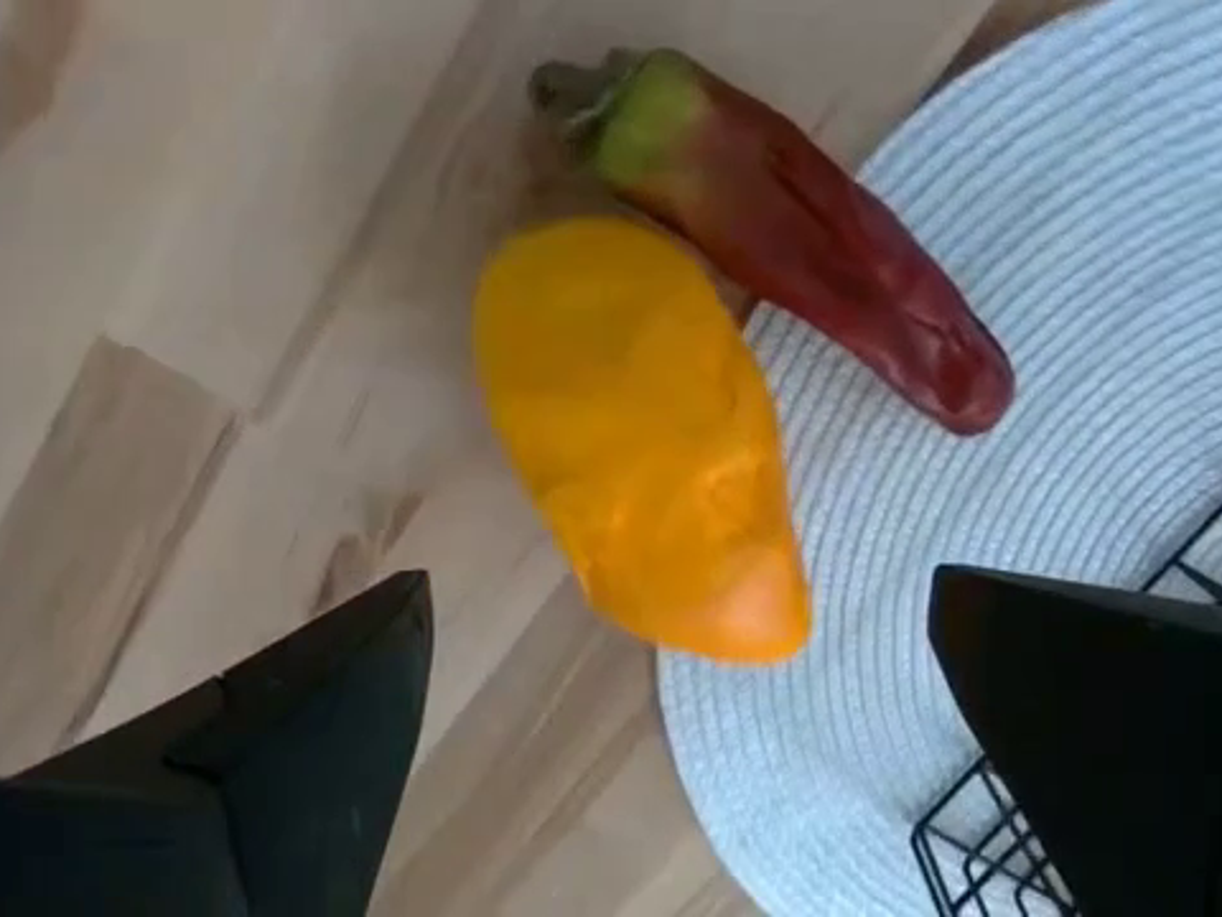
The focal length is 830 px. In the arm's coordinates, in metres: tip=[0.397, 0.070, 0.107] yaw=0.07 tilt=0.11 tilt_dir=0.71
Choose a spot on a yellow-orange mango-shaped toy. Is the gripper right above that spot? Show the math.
Yellow-orange mango-shaped toy: pixel (645, 434)
Where the gripper would land: (628, 460)
Offset right in the picture ~ 0.003 m
Offset up in the picture ~ 0.006 m
Picture right, in the arm's axes = (cos(yaw), sin(yaw)) = (cos(0.07), sin(0.07)) = (0.998, 0.070)
Picture up, in the arm's axes = (-sin(yaw), cos(yaw)) = (-0.070, 0.998)
Move = offset right * picture right + offset up * picture up = 0.003 * (0.998, 0.070) + 0.006 * (-0.070, 0.998) = (0.003, 0.006) m
New position = tip + move = (0.397, 0.070) + (0.003, 0.006) = (0.400, 0.076) m
Length of the move = sqrt(0.003**2 + 0.006**2) = 0.007 m
Lined up (within 0.02 m)? 0.007 < 0.02, so yes
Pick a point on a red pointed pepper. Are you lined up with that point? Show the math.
Red pointed pepper: pixel (810, 230)
Where the gripper would land: (628, 460)
Offset right in the picture ~ 0.043 m
Offset up in the picture ~ 0.046 m
Picture right, in the arm's axes = (cos(yaw), sin(yaw)) = (cos(0.07), sin(0.07)) = (0.998, 0.070)
Picture up, in the arm's axes = (-sin(yaw), cos(yaw)) = (-0.070, 0.998)
Move = offset right * picture right + offset up * picture up = 0.043 * (0.998, 0.070) + 0.046 * (-0.070, 0.998) = (0.040, 0.049) m
New position = tip + move = (0.397, 0.070) + (0.040, 0.049) = (0.437, 0.119) m
Length of the move = sqrt(0.040**2 + 0.049**2) = 0.063 m
Lined up (within 0.02 m)? 0.063 >= 0.02, so no
